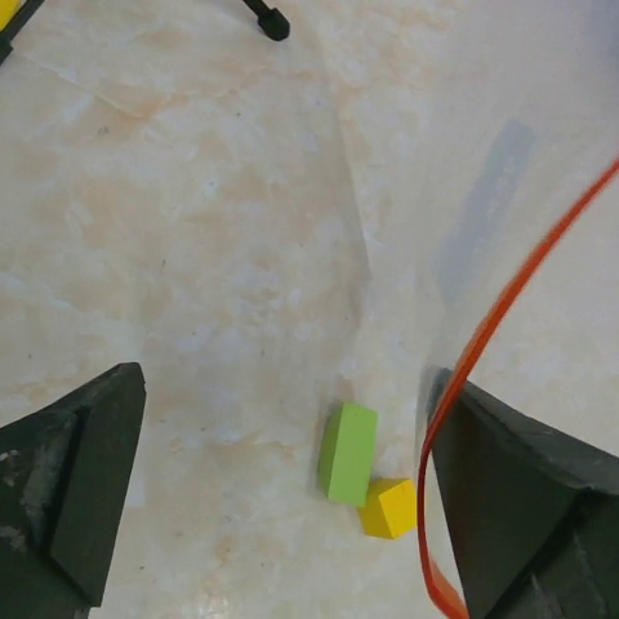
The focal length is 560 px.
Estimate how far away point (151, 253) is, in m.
0.30
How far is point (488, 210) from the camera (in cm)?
44.1
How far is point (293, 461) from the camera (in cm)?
31.1
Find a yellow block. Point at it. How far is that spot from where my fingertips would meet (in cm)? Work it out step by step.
Where the fingertips would meet: at (279, 382), depth ≈ 14.9 cm
Yellow block: at (386, 515), depth ≈ 30.2 cm
Ahead = object depth - fingertip depth = 30.2 - 14.9 = 15.3 cm
Right of the fingertips ≈ 5.8 cm
Down from the fingertips ≈ 9.3 cm
Total distance = √(ahead² + right² + down²) = √(15.3² + 5.8² + 9.3²) = 18.8 cm
